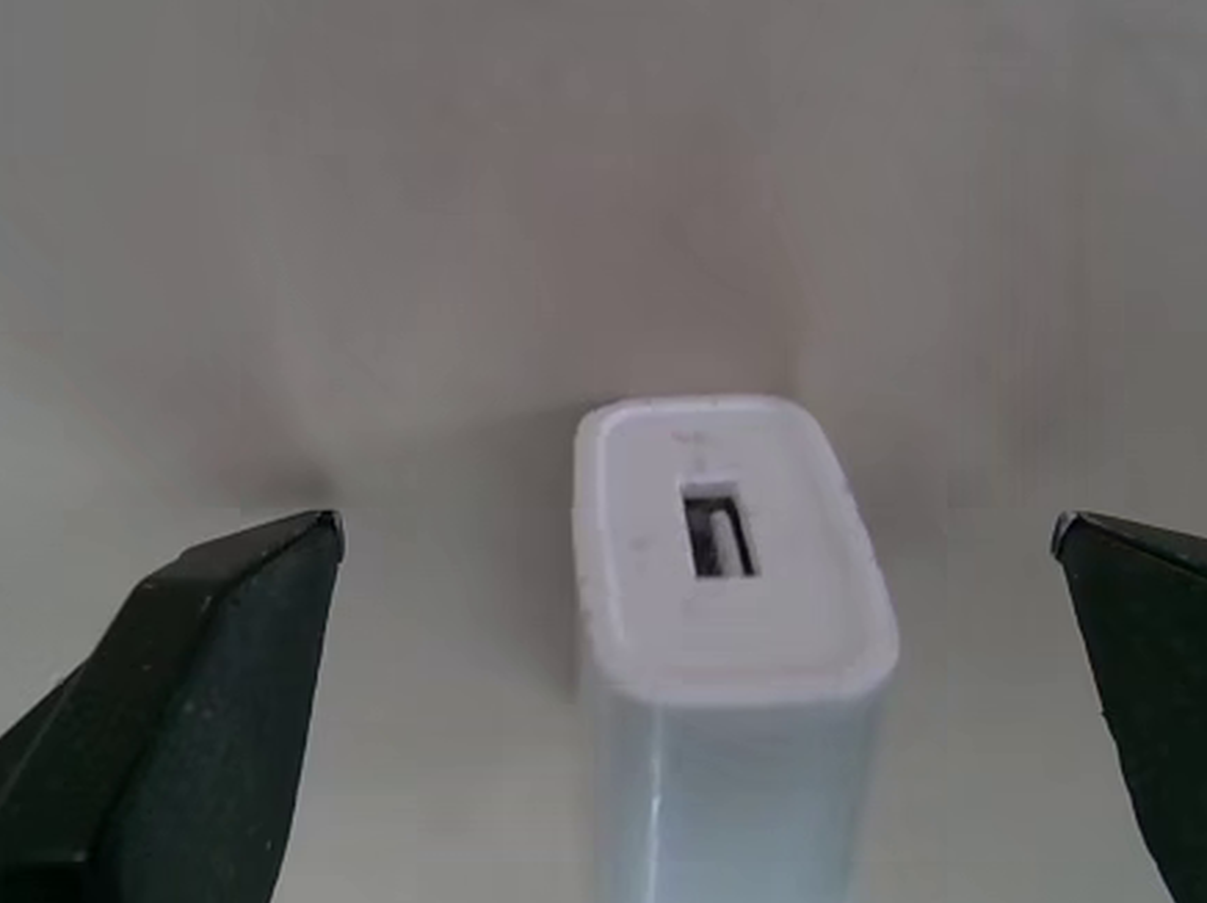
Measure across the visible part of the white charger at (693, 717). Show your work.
Real size ≈ 2.2 cm
Edges: (591, 722), (878, 709)
Size in the image = √((878 − 591)² + (722 − 709)²) = 287 px
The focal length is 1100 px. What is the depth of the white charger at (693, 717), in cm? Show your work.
Distance from the camera = focal length × real size ÷ size in the image = 1100 × 2.2 ÷ 287 = 8.4 cm
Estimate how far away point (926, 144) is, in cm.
9.1
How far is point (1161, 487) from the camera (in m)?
0.11
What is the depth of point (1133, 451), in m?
0.11
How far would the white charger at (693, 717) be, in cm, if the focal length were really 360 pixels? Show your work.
Distance from the camera = focal length × real size ÷ size in the image = 360 × 2.2 ÷ 287 = 2.8 cm
